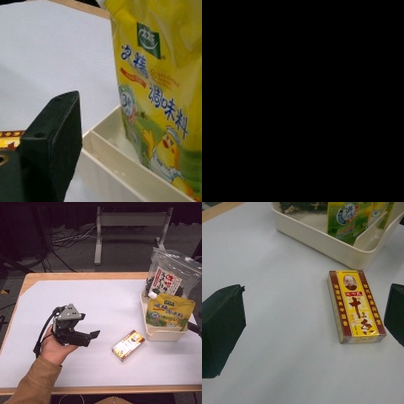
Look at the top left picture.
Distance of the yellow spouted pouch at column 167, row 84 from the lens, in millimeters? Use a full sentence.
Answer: From where the picture was taken, the yellow spouted pouch at column 167, row 84 is about 178 millimeters away.
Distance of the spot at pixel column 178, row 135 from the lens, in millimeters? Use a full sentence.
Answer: From where the picture was taken, the spot at pixel column 178, row 135 is about 179 millimeters away.
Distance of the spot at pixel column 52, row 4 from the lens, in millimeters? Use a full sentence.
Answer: From where the picture was taken, the spot at pixel column 52, row 4 is about 694 millimeters away.
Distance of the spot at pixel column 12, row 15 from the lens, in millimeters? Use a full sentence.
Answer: From where the picture was taken, the spot at pixel column 12, row 15 is about 650 millimeters away.
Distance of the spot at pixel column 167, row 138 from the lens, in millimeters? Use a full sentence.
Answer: From where the picture was taken, the spot at pixel column 167, row 138 is about 194 millimeters away.
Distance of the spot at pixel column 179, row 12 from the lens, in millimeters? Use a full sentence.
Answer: From where the picture was taken, the spot at pixel column 179, row 12 is about 134 millimeters away.
